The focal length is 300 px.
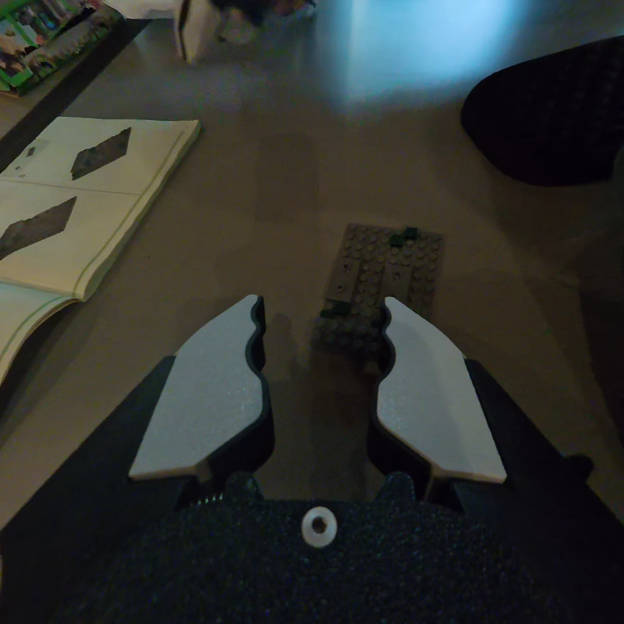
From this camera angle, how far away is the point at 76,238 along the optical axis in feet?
0.812

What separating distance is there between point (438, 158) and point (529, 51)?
17.1 cm

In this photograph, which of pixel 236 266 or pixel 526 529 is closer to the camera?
pixel 526 529

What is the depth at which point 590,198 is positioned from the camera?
19.8 cm

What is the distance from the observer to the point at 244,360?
89mm

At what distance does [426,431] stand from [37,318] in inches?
9.26

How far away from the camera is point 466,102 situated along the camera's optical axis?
246 millimetres

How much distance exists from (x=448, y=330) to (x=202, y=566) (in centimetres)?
16.2

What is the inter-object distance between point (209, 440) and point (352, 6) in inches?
20.22

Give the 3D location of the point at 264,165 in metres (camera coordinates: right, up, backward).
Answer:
(-0.040, 0.125, -0.264)

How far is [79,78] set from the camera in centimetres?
38.7

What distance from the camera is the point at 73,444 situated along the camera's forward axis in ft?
0.574

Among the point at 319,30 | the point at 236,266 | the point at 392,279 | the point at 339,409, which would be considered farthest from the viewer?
the point at 319,30

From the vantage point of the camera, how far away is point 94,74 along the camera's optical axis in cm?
38.7

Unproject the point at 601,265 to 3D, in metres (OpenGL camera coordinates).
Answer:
(0.176, 0.028, -0.176)

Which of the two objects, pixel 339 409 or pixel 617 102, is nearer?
pixel 339 409

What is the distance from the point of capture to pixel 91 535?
0.052 meters

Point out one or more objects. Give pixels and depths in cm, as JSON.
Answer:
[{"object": "open instruction booklet", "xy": [75, 202], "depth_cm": 27.1}, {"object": "white bag", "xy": [198, 8], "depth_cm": 26.6}, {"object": "green set box", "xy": [32, 39], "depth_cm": 37.8}, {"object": "grey lego baseplate", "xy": [388, 268], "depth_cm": 19.2}, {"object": "dark round seat", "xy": [571, 109], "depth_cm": 21.1}]
